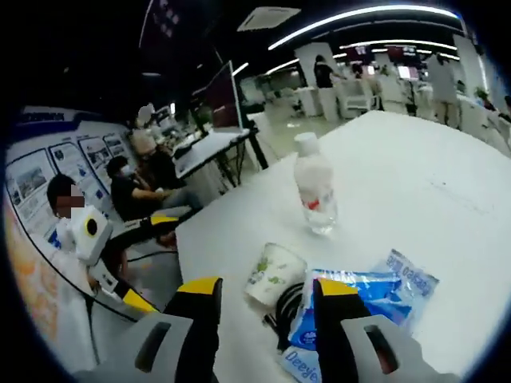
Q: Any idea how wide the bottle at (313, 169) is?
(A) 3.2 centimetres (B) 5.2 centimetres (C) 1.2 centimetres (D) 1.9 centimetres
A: B
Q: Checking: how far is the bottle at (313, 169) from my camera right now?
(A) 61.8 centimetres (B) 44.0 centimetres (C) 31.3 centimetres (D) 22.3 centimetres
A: D
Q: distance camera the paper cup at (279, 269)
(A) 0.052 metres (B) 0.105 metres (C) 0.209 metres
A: C
